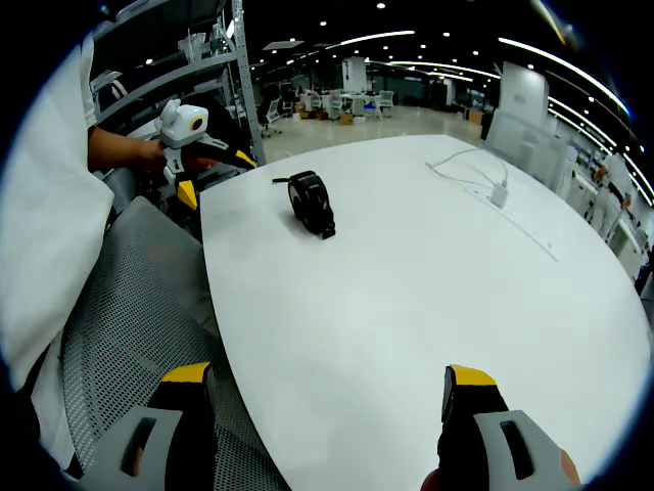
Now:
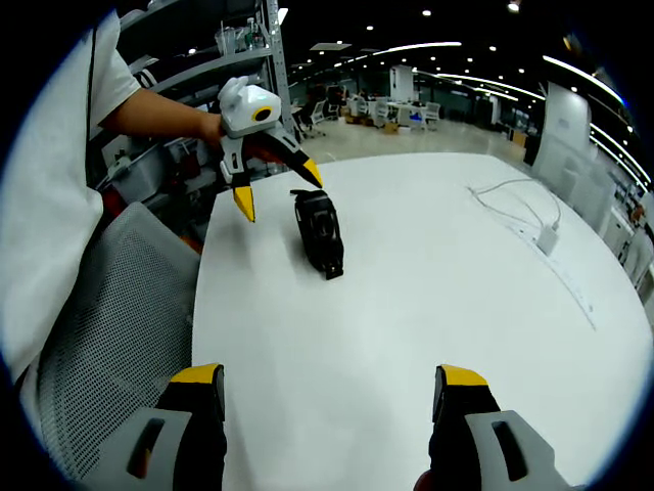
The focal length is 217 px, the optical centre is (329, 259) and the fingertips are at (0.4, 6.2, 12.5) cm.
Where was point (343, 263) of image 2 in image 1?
[335, 225]
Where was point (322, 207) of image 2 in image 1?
[314, 181]
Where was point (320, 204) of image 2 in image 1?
[312, 179]
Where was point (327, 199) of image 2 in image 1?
[316, 176]
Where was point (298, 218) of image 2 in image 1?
[293, 194]
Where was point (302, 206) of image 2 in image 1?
[298, 183]
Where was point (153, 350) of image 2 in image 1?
[171, 328]
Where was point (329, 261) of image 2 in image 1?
[323, 224]
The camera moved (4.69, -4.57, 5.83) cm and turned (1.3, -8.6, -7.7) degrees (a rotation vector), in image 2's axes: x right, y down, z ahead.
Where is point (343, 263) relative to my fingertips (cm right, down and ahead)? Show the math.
In image 1: (335, 225)
Lens distortion: small
Corrected for the turn = (335, 225) rotated by (-1.3, 8.6, 7.7) degrees = (372, 233)
Parallax in y = 233 − 263 = -30 px
Pixels from centre = 233 − 259 = -26 px
Depth = (focal length × move down − pixels from centre × move ahead) ÷ parallax = (217 × (-4.57) − (-26) × 5.83) ÷ (-30) = (-991.69 − (-151.58)) ÷ (-30) = -840.11 ÷ (-30) = 28.0 cm
Right of the camera = (x − centre x) × depth ÷ focal length = (343 − 329) × 28.0 ÷ 217 = 1.8 cm
Down from the camera = (y − centre y) × depth ÷ focal length = (263 − 259) × 28.0 ÷ 217 = 0.5 cm
From the fingertips = (right, down, depth) − fingertips = (1.8, 0.5, 28.0) − (0.4, 6.2, 12.5) = (1.4, -5.7, 15.5) cm
Would closing now pinch that exact spot? no
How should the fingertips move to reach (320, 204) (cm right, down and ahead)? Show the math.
In image 1: (312, 179)
Lens distortion: small
Corrected for the turn = (312, 179) rotated by (-1.3, 8.6, 7.7) degrees = (355, 185)
Parallax in x = 355 − 320 = 35 px
Pixels from centre = 355 − 329 = 26 px
Depth = (focal length × move right − pixels from centre × move ahead) ÷ parallax = (217 × 4.69 − 26 × 5.83) ÷ 35 = (1017.73 − 151.58) ÷ 35 = 866.15 ÷ 35 = 24.7 cm
Right of the camera ≈ -1.1 cm
Down from the camera ≈ -6.5 cm
From the fingertips = (right, down, depth) − fingertips = (-1.1, -6.5, 24.7) − (0.4, 6.2, 12.5) = (-1.5, -12.7, 12.2) cm
Would closing now pinch that exact spot? no
